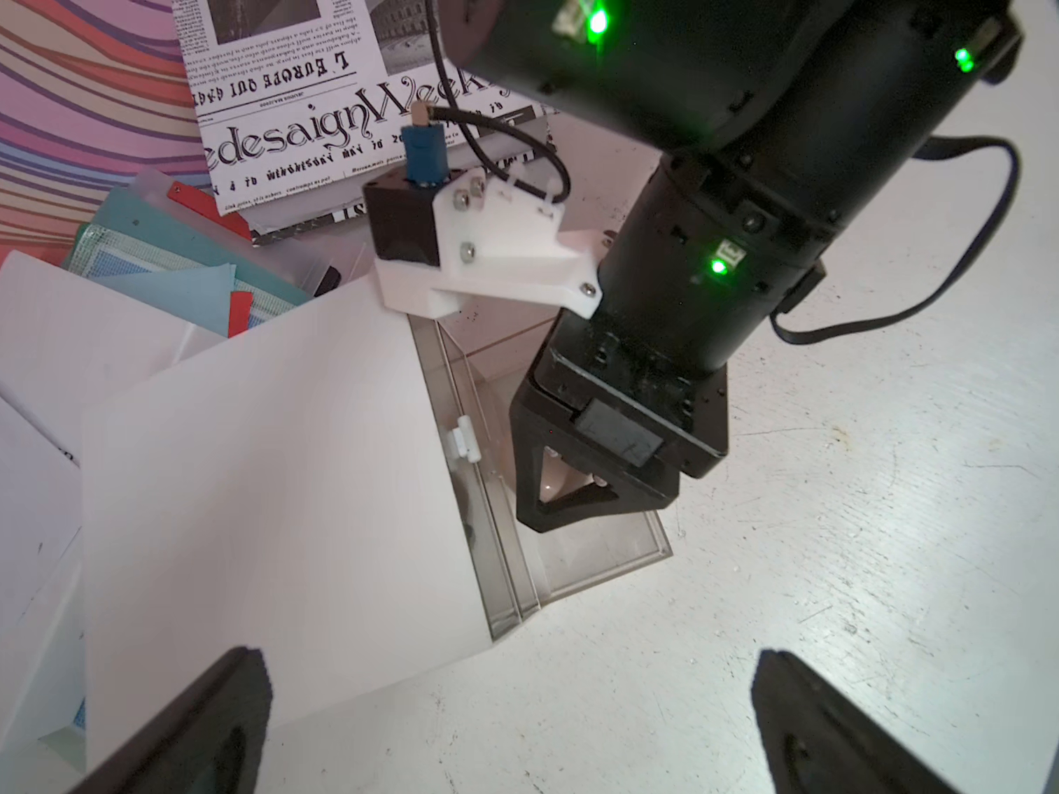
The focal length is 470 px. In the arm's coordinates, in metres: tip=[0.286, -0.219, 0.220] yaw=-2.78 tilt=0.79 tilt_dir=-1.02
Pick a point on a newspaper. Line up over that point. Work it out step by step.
Newspaper: pixel (308, 74)
Going straight down, the gripper lands at: (595, 602)
Offset right in the image ≈ -0.189 m
Offset up in the image ≈ 0.346 m
Image right, in the arm's axes = (cos(yaw), sin(yaw)) = (cos(-2.78), sin(-2.78)) = (-0.935, -0.354)
Image up, in the arm's axes = (-sin(yaw), cos(yaw)) = (0.354, -0.935)
Move = offset right × image right + offset up × image up = -0.189 × (-0.935, -0.354) + 0.346 × (0.354, -0.935) = (0.299, -0.257) m
Target = tip + move = (0.286, -0.219) + (0.299, -0.257) = (0.585, -0.476) m
Length of the move = √(0.299² + (-0.257)²) = 0.394 m
Lined up already (within 0.02 m)? 0.394 ≥ 0.02, so no
